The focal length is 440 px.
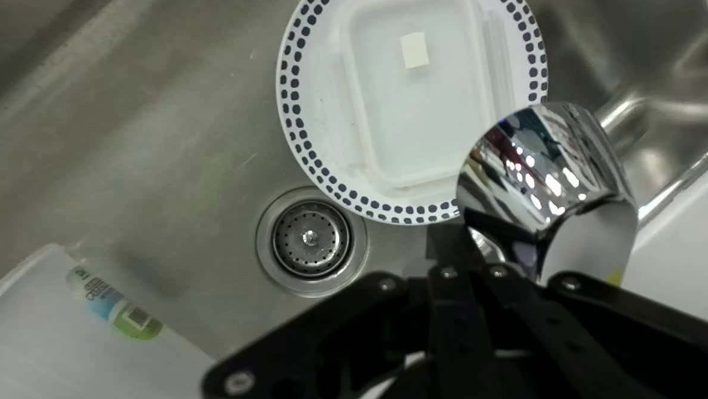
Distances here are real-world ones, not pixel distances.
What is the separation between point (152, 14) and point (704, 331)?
44.2cm

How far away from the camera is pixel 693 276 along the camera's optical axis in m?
0.35

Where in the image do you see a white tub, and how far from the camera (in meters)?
[87, 354], 0.375 meters

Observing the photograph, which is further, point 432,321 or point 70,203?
point 70,203

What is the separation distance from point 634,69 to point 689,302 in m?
0.23

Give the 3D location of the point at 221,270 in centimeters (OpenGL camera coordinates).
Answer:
(-13.6, -7.3, -45.4)

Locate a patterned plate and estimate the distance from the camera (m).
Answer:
(315, 162), 0.433 m

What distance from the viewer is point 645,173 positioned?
1.354 ft

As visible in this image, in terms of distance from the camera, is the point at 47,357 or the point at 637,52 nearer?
the point at 47,357

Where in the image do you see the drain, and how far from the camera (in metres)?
(311,239), 0.460 metres

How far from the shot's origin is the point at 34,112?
40.0 cm

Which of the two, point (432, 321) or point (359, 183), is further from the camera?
point (359, 183)

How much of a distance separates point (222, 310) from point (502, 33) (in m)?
0.40

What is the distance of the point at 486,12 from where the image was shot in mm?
424

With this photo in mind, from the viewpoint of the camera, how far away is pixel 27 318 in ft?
1.15

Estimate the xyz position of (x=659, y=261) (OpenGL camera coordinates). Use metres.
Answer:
(0.247, -0.050, -0.347)

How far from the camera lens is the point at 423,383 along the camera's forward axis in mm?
86

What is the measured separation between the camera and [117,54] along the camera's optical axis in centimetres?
40.1

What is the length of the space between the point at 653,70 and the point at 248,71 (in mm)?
386

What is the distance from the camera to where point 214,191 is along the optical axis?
0.44 meters
